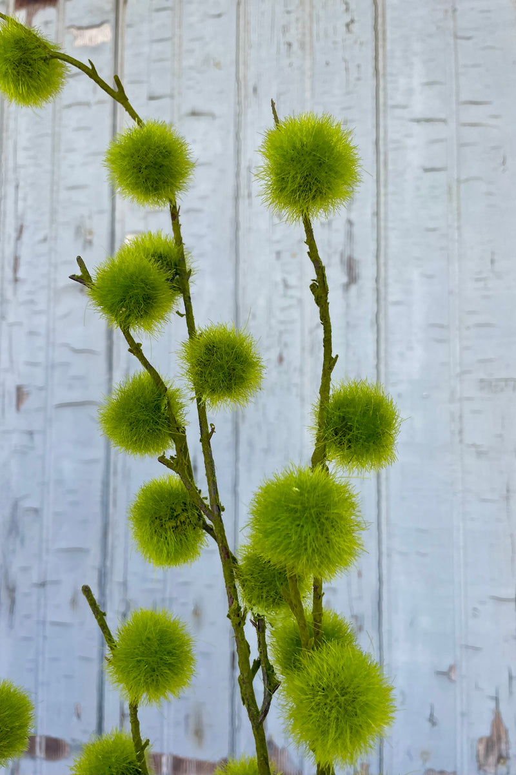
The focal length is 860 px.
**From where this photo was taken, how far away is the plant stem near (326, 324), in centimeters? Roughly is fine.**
32 centimeters

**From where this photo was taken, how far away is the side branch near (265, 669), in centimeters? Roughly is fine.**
34 centimeters

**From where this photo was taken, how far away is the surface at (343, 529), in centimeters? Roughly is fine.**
29 centimeters

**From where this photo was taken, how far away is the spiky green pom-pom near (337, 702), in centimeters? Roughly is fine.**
29 centimeters

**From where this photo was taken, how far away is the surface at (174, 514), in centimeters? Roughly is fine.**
35 centimeters

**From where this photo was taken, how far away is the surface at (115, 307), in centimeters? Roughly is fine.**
33 centimeters

